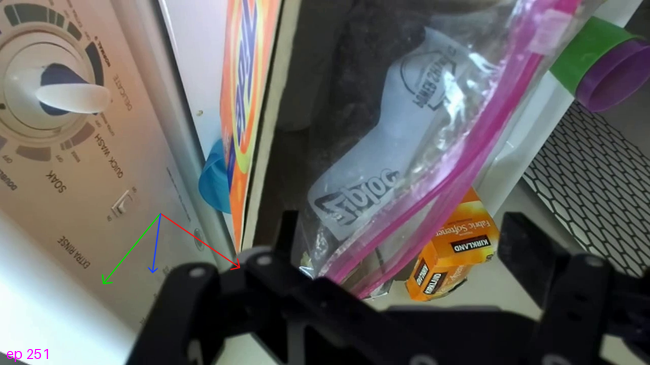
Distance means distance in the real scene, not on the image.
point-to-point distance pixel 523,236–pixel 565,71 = 333mm
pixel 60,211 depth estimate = 260mm
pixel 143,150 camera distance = 331mm
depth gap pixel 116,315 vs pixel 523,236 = 199mm
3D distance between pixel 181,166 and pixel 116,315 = 161mm
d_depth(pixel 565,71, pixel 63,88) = 183mm
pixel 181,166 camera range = 411mm
